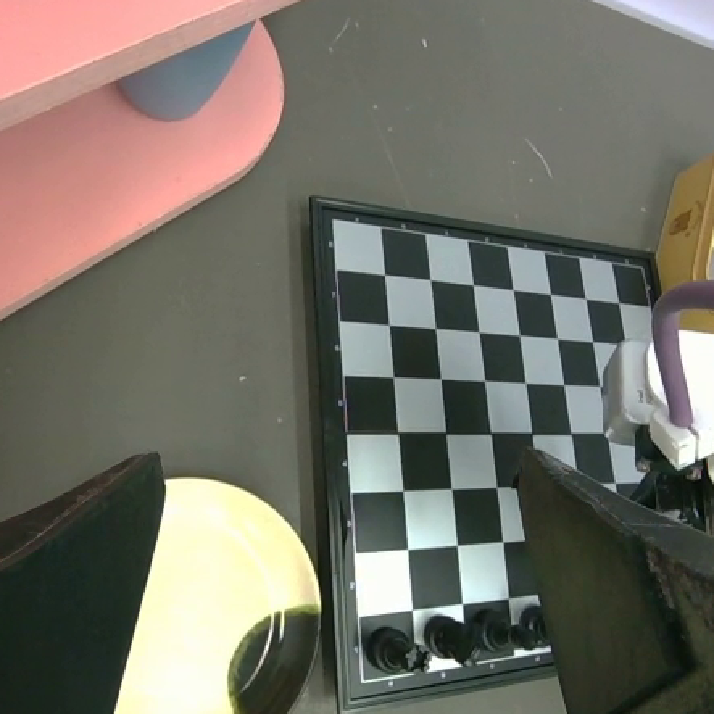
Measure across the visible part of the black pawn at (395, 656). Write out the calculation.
Actual size: about 2.2 cm
Edges: (388, 672), (406, 636)
Apparent size = sqrt((406 - 388)^2 + (672 - 636)^2) = 40 px
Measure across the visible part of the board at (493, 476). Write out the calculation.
Actual size: about 31.3 cm
Edges: (482, 225), (503, 682)
Apparent size = sqrt((503 - 482)^2 + (682 - 225)^2) = 457 px
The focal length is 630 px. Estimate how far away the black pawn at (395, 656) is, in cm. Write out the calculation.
Distance from the camera = focal length * actual size / apparent size = 630 * 2.2 / 40 = 34.6 cm
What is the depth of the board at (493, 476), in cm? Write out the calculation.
Distance from the camera = focal length * actual size / apparent size = 630 * 31.3 / 457 = 43.1 cm
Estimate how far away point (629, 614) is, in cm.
9.0
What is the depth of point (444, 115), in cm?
50.7
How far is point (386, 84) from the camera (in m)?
0.490
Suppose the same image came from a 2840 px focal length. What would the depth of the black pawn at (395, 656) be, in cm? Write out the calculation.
Distance from the camera = focal length * actual size / apparent size = 2840 * 2.2 / 40 = 156.2 cm
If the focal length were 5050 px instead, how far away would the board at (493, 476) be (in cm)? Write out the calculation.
Distance from the camera = focal length * actual size / apparent size = 5050 * 31.3 / 457 = 345.9 cm
